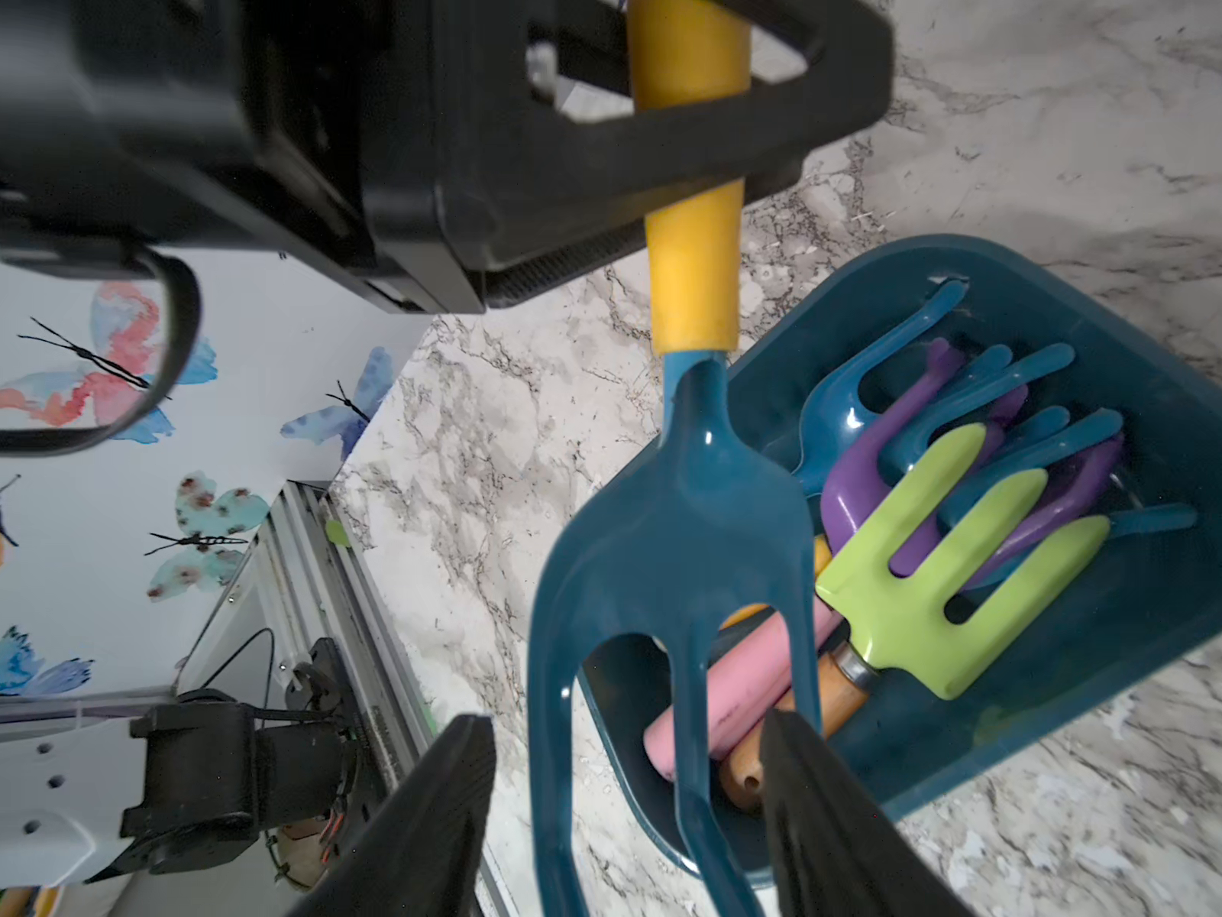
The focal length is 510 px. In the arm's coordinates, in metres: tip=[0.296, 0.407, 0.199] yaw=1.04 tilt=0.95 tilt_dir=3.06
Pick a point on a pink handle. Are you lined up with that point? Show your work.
Pink handle: pixel (746, 675)
Where the gripper would land if lowered vertically: (818, 697)
Gap right in the image ~ -0.020 m
Gap up in the image ~ 0.009 m
Image right, in the arm's axes = (cos(yaw), sin(yaw)) = (cos(1.04), sin(1.04)) = (0.506, 0.862)
Image up, in the arm's axes = (-sin(yaw), cos(yaw)) = (-0.862, 0.506)
Move = gap right * image right + gap up * image up = -0.020 * (0.506, 0.862) + 0.009 * (-0.862, 0.506) = (-0.018, -0.013) m
Goal = tip + move = (0.296, 0.407) + (-0.018, -0.013) = (0.278, 0.394) m
Length of the move = sqrt((-0.018)**2 + (-0.013)**2) = 0.022 m
Lined up (within 0.02 m)? 0.022 >= 0.02, so no
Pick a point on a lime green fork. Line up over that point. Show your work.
Lime green fork: pixel (906, 588)
Where the gripper would land if lowered vertically: (818, 697)
Gap right in the image ~ 0.047 m
Gap up in the image ~ 0.041 m
Image right, in the arm's axes = (cos(yaw), sin(yaw)) = (cos(1.04), sin(1.04)) = (0.506, 0.862)
Image up, in the arm's axes = (-sin(yaw), cos(yaw)) = (-0.862, 0.506)
Move = gap right * image right + gap up * image up = 0.047 * (0.506, 0.862) + 0.041 * (-0.862, 0.506) = (-0.012, 0.061) m
Goal = tip + move = (0.296, 0.407) + (-0.012, 0.061) = (0.284, 0.468) m
Length of the move = sqrt((-0.012)**2 + 0.061**2) = 0.062 m
Lined up before the move (within 0.02 m)? 0.062 >= 0.02, so no
